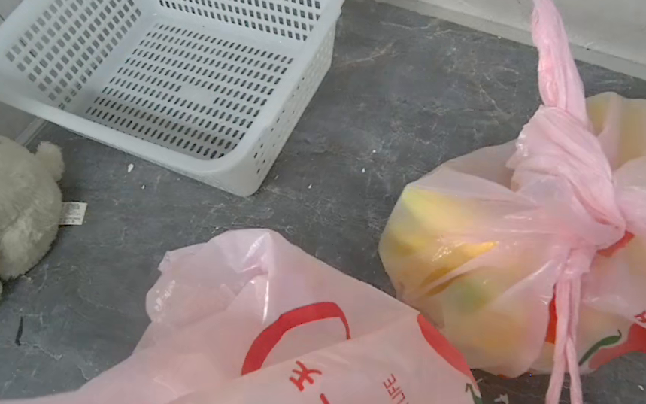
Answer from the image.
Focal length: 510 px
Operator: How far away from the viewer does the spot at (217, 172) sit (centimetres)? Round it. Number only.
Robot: 42
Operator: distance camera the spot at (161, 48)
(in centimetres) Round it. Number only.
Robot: 66
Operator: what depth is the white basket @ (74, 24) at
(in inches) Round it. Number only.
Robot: 25
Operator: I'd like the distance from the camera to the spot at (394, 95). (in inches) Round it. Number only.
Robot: 22
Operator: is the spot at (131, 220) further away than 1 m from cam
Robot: No
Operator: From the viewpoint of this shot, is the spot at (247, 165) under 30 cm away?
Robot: No
